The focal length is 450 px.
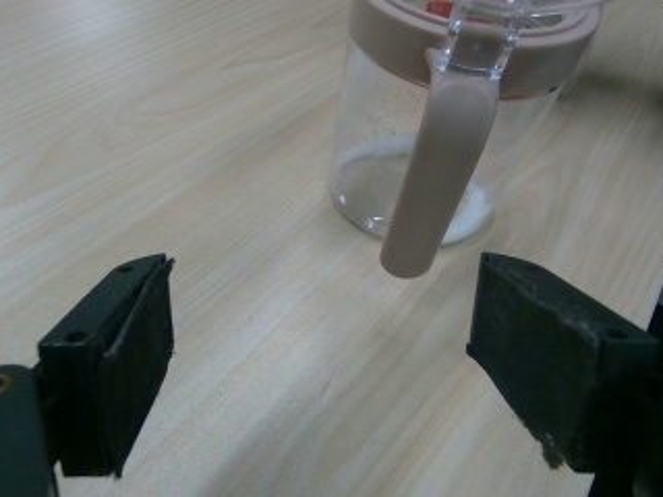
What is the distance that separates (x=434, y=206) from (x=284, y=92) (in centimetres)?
16.6

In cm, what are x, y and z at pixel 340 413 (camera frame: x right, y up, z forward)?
(0.3, -5.5, 15.1)

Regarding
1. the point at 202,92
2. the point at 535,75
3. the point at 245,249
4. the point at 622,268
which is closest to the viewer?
the point at 535,75

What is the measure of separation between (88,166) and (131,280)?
16.2 centimetres

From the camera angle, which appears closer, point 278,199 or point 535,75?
point 535,75

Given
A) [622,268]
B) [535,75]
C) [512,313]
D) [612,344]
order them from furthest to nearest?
[622,268] > [535,75] > [512,313] > [612,344]

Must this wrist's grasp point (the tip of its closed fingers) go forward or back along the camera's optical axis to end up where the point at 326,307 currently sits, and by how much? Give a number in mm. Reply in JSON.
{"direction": "forward", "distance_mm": 63}

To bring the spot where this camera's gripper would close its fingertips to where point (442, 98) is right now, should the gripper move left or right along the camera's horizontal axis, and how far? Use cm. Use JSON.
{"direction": "right", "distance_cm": 3.1}

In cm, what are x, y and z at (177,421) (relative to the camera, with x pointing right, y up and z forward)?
(-5.0, -5.6, 14.1)

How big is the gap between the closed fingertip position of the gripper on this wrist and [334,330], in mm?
62

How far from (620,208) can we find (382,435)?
177 mm

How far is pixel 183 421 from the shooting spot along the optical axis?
141 mm

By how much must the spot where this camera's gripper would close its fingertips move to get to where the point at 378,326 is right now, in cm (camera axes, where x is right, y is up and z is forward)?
(1.9, -2.2, 6.1)

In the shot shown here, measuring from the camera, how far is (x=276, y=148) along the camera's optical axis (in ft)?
0.775

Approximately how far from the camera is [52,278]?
0.168 metres

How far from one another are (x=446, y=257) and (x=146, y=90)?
19.6cm

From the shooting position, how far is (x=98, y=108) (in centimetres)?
24.0

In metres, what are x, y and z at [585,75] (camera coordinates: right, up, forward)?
(0.175, 0.120, 0.329)

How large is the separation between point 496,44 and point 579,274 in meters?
0.125

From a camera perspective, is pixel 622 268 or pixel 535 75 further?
pixel 622 268

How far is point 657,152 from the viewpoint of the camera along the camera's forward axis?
0.276 meters

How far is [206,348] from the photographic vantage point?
0.522 ft

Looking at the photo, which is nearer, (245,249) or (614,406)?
(614,406)

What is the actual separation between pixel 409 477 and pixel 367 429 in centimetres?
1.8

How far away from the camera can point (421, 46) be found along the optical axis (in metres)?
0.138

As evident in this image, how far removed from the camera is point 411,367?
166 millimetres

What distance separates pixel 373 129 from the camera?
16.9 cm
